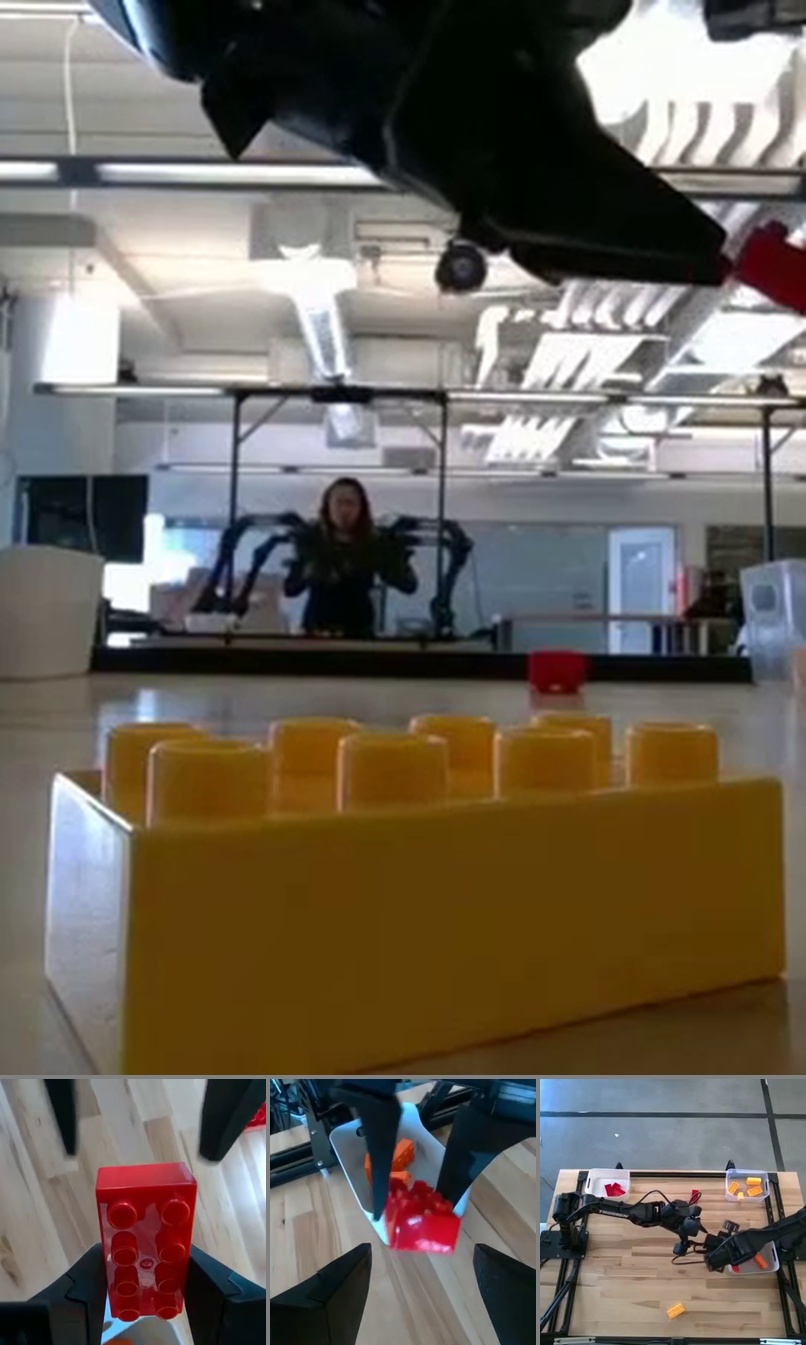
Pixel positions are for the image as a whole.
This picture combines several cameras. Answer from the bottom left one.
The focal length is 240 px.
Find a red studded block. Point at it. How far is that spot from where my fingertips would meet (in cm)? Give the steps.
Where the fingertips would meet: at (141, 1254), depth ≈ 10.9 cm
Red studded block: at (146, 1239), depth ≈ 8.2 cm
Ahead = object depth - fingertip depth = 8.2 - 10.9 = -2.7 cm
Right of the fingertips ≈ -0.1 cm
Down from the fingertips ≈ -1.0 cm
Distance = √(ahead² + right² + down²) = √((-2.7)² + (-0.1)² + (-1.0)²) = 2.9 cm
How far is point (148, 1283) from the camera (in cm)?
9.1
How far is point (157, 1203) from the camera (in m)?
0.077
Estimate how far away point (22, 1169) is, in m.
0.231
